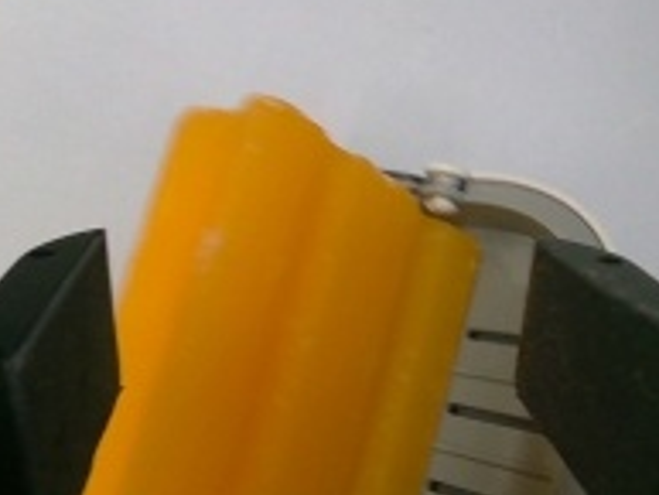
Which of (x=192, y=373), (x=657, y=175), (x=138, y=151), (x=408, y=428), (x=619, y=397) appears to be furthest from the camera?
(x=138, y=151)

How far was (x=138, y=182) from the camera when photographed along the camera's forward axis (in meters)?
0.23

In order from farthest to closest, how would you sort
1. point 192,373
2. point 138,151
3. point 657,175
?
1. point 138,151
2. point 657,175
3. point 192,373

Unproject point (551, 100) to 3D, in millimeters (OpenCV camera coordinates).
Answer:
(62, -41, 218)

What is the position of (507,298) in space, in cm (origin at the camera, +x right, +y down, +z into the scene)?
(3.9, 1.2, 16.6)

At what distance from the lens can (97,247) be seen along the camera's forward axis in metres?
0.10

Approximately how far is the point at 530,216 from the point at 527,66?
0.08 m

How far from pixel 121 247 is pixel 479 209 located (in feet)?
0.37

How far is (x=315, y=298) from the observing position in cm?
14.4

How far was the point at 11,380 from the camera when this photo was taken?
0.07 meters

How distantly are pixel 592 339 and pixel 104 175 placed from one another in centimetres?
17.3

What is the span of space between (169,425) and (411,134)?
0.12 meters

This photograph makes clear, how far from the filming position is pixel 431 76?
8.86 inches

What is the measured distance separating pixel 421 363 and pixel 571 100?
10.0cm

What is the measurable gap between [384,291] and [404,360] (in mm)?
15

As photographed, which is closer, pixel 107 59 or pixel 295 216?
pixel 295 216

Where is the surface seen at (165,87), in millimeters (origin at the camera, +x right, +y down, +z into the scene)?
(-53, -51, 237)

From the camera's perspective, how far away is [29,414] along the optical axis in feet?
0.24

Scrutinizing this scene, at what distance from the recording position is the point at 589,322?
0.319 feet

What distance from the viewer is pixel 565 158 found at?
212 millimetres

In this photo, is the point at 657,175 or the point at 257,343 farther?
the point at 657,175

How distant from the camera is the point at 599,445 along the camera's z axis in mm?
94

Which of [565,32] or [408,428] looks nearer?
[408,428]
